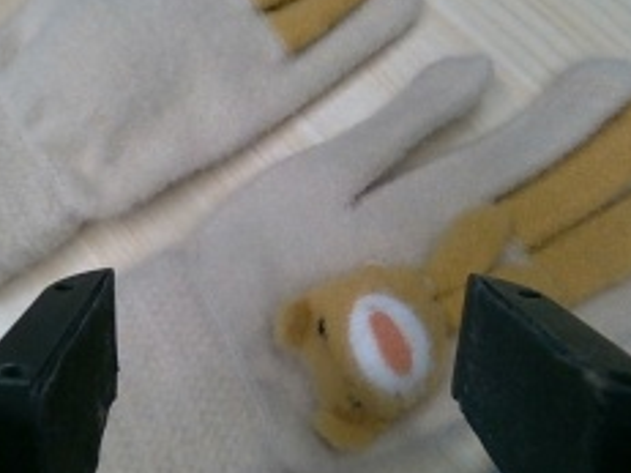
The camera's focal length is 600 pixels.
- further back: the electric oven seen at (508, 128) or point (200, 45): Not visible.
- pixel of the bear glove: (334, 337)
